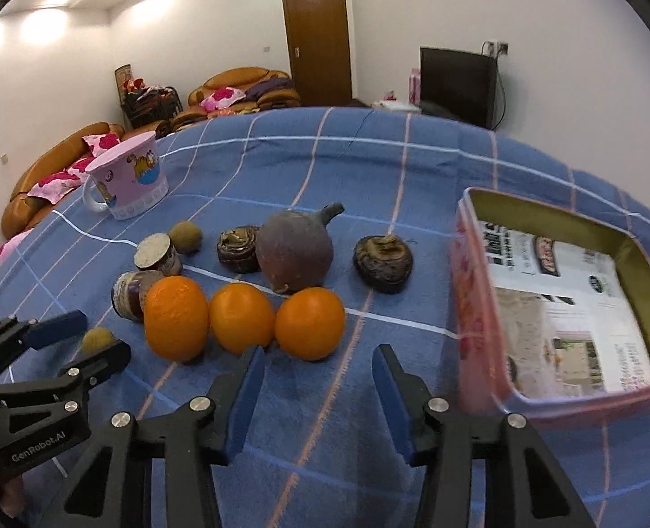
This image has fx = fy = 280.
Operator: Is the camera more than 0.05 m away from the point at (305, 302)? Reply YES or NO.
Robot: YES.
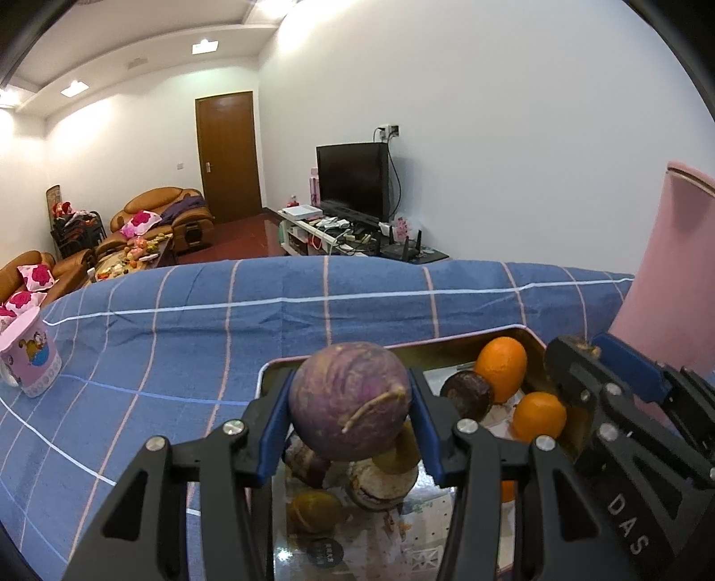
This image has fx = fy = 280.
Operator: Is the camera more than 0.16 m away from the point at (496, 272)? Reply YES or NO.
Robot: YES.
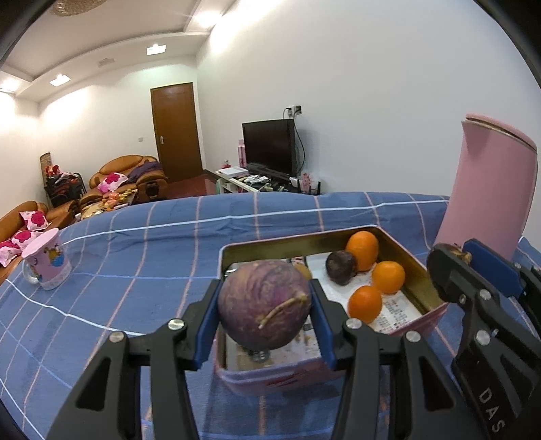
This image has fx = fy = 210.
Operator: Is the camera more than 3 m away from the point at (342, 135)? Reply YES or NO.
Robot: NO.
